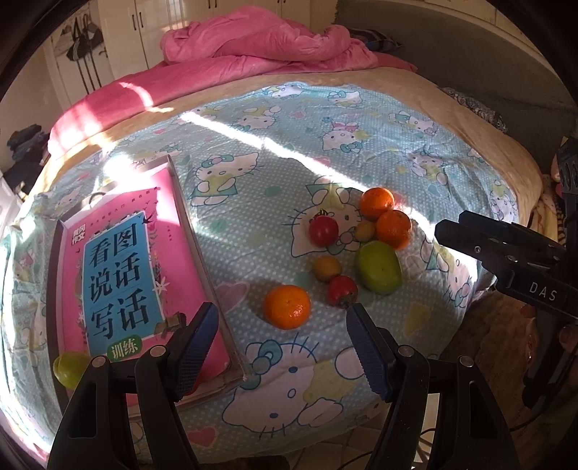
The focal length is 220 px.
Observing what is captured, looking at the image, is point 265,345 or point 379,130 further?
point 379,130

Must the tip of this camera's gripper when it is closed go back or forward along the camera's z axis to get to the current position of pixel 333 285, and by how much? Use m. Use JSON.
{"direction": "forward", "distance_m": 0.057}

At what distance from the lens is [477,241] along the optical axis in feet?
0.344

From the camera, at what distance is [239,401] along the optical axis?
0.152 meters

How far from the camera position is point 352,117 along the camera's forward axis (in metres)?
0.389

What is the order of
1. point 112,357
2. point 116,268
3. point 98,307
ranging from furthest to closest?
point 116,268, point 98,307, point 112,357

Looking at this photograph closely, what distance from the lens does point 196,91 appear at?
55.3cm

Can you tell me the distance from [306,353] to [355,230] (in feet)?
0.446

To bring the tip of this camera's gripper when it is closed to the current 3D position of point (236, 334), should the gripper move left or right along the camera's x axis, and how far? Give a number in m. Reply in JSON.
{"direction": "left", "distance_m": 0.043}

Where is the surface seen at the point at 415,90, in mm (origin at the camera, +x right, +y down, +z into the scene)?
(508, -611, 595)

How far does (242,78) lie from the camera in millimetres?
576

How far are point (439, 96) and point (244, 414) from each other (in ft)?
3.871

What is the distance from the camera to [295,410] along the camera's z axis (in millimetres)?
152

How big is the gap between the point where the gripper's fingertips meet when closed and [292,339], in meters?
0.066

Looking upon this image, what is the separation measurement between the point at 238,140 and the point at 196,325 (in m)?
0.338

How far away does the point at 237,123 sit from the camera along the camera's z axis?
38.0 centimetres

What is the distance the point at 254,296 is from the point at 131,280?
0.136m

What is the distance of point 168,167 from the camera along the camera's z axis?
0.901 ft

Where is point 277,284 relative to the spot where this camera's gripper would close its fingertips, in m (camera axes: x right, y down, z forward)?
(-0.007, 0.000, 0.078)

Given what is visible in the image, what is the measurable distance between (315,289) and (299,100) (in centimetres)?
44.3

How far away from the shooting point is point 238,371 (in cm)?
14.4

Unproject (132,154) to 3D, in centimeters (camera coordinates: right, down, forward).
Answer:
(-30.4, -18.6, 34.0)

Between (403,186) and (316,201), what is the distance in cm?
13.0

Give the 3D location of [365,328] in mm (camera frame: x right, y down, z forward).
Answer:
(36, 36, 90)

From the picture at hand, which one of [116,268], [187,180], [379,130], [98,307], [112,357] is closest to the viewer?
[112,357]

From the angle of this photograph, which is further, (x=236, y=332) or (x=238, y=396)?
(x=236, y=332)
